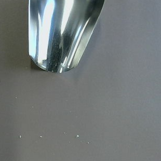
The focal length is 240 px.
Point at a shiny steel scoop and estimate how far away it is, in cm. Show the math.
Position in the image: (65, 25)
Edges: (28, 25), (96, 25)
Span in the image = 96 - 28 = 68 px
Actual span ≈ 8.8 cm
Depth = focal length · actual span / span in the image = 240 · 8.8 / 68 = 31.1 cm
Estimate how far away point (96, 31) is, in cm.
34.0
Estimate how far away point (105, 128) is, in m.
0.337
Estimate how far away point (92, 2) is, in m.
0.312
